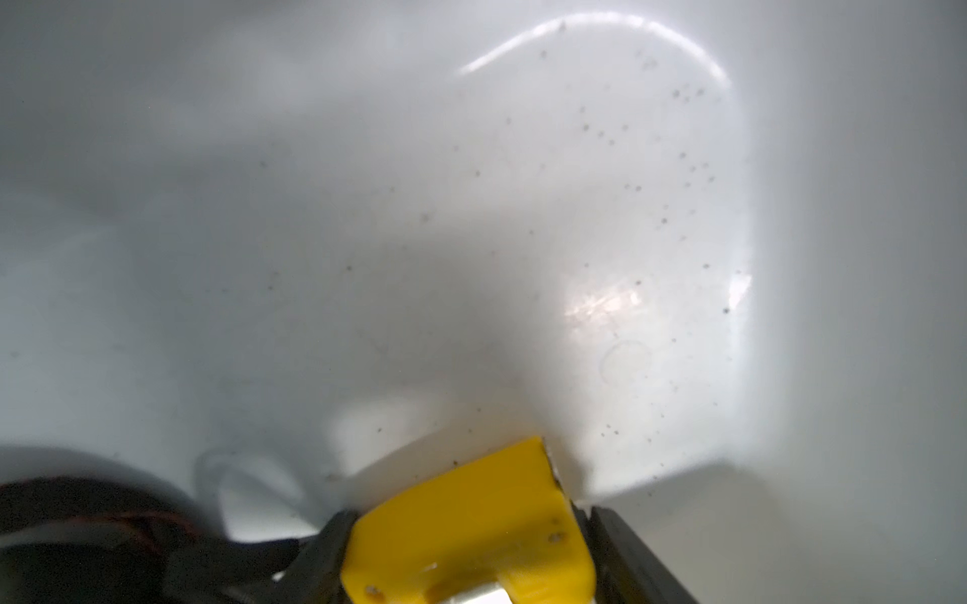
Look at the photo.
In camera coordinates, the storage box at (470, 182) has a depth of 5.9 centimeters.
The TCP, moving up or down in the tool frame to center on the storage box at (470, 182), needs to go 8.2 centimeters up.
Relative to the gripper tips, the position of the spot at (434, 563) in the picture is lower.
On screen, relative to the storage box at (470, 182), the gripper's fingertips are lower.
